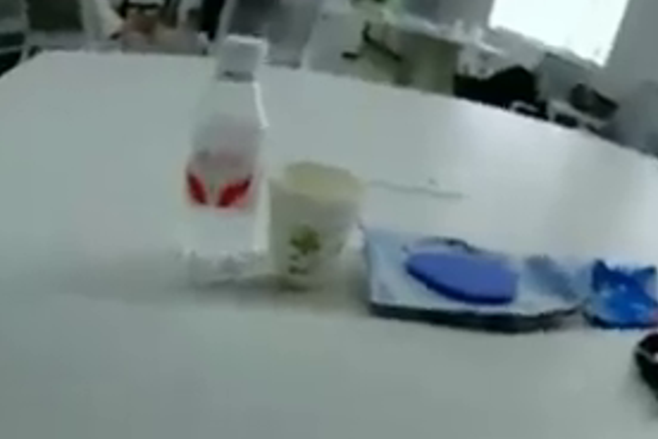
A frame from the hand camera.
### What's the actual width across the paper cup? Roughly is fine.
Around 6 centimetres across.

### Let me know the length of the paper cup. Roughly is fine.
Roughly 9 centimetres.

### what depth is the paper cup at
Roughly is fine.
Its depth is about 34 centimetres.

